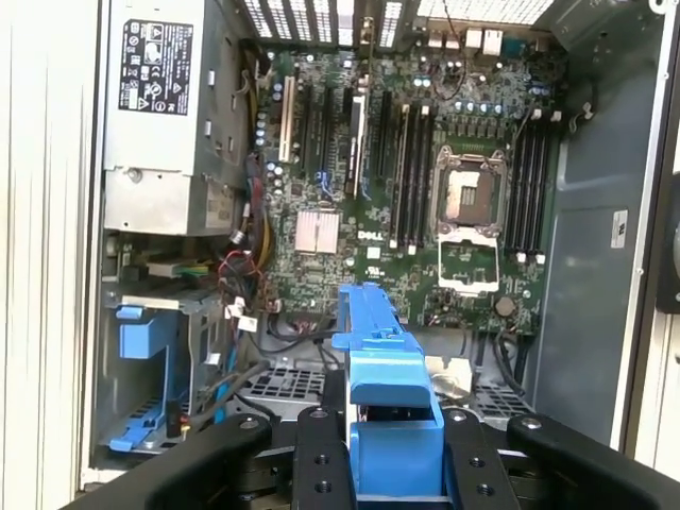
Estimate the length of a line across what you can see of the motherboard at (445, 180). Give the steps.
Physical span ~ 30.8 cm
Endpoints: (265, 165), (552, 189)
Span in the image = sqrt((552 - 265)**2 + (189 - 165)**2) = 288 px
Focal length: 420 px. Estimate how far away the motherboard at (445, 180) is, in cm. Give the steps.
Distance from the camera = focal length * physical span / span in the image = 420 * 30.8 / 288 = 44.9 cm
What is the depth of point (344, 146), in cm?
45.0
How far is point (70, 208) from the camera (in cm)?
47.9
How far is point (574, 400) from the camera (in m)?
0.38
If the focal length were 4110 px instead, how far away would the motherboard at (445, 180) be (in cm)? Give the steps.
Distance from the camera = focal length * physical span / span in the image = 4110 * 30.8 / 288 = 439.5 cm
